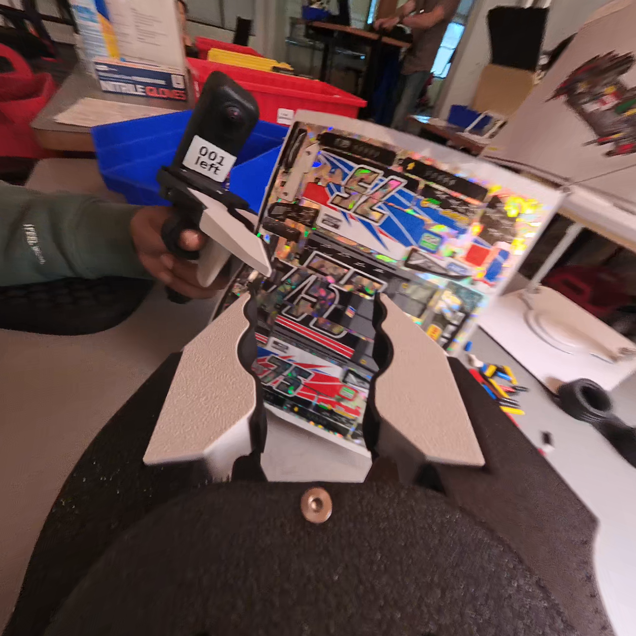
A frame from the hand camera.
Query: Tell me if pixel (325, 78) is beyond 7 m from the camera. Yes or no?
Result: no
Query: What's the depth to pixel (629, 391), in meters? Roughly is fine.
Result: 0.33
Query: Give the 3D distance separating pixel (528, 126) and pixel (629, 391). (in meters) Roughly is fine.
Result: 0.36
